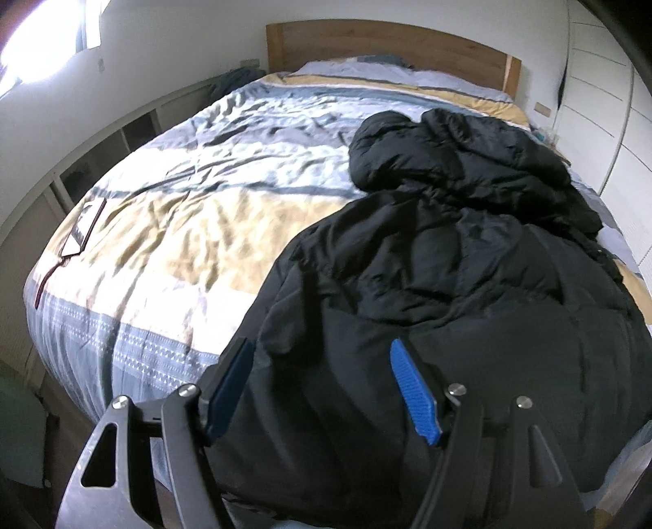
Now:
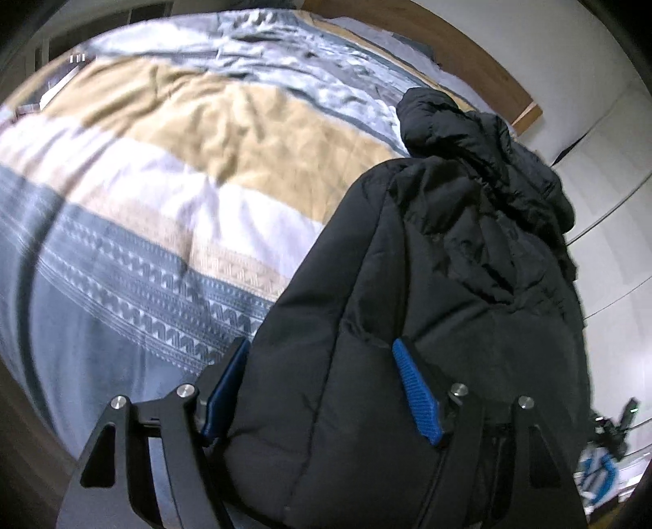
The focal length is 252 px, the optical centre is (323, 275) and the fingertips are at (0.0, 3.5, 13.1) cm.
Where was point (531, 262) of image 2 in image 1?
[485, 256]
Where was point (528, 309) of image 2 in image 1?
[470, 314]
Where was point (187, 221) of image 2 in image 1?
[189, 322]
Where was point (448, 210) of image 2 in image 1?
[358, 251]
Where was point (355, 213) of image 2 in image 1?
[265, 294]
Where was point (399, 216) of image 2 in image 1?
[304, 277]
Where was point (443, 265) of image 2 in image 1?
[354, 305]
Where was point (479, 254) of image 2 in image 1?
[397, 282]
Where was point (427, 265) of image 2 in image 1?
[336, 310]
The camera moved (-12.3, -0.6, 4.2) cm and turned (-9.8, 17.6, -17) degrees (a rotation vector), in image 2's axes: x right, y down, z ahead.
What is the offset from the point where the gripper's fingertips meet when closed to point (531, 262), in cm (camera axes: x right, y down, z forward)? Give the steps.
Same point in image 1: (485, 256)
Lens distortion: too large to triangulate
Depth by eye ≈ 18.6 cm
Right of the camera ≈ 20.8 cm
Down from the camera ≈ -1.3 cm
From the fingertips = (right, down, depth) − fingertips = (20.8, -1.3, 18.6) − (0.0, 3.5, 13.1) = (20.8, -4.8, 5.5) cm
Would closing now pinch that exact spot? no
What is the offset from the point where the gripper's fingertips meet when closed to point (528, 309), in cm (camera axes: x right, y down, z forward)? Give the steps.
Same point in image 1: (470, 314)
Lens distortion: too large to triangulate
Depth by eye ≈ 15.8 cm
Right of the camera ≈ 17.3 cm
Down from the camera ≈ 2.9 cm
From the fingertips = (right, down, depth) − fingertips = (17.3, 2.9, 15.8) − (0.0, 3.5, 13.1) = (17.3, -0.6, 2.7) cm
Would closing now pinch that exact spot? no
